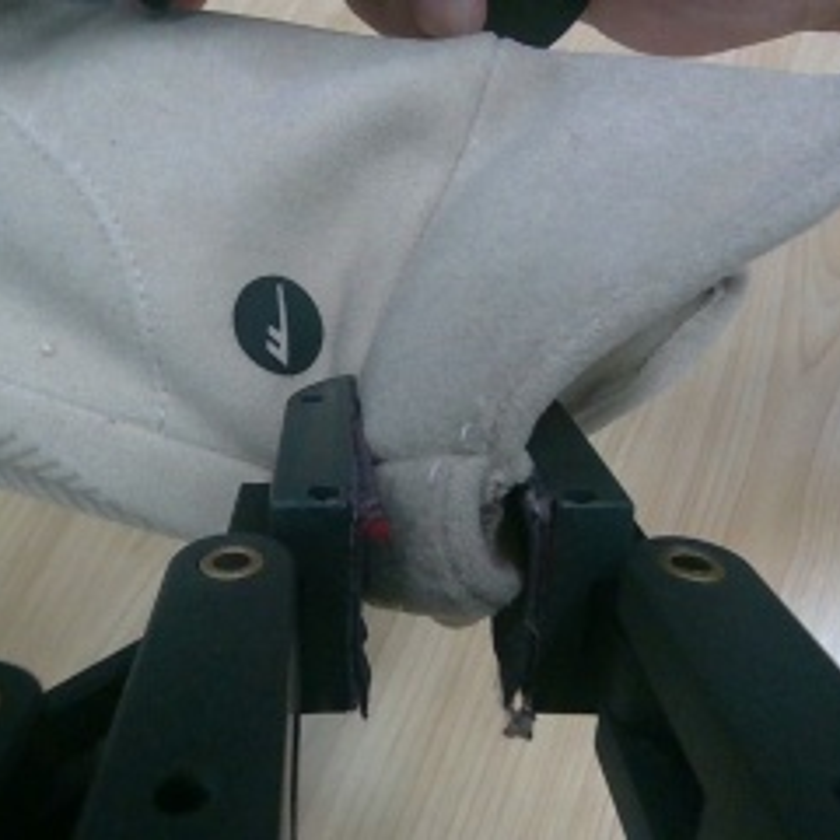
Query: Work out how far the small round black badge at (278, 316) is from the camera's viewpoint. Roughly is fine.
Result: 0.11 m from the camera.
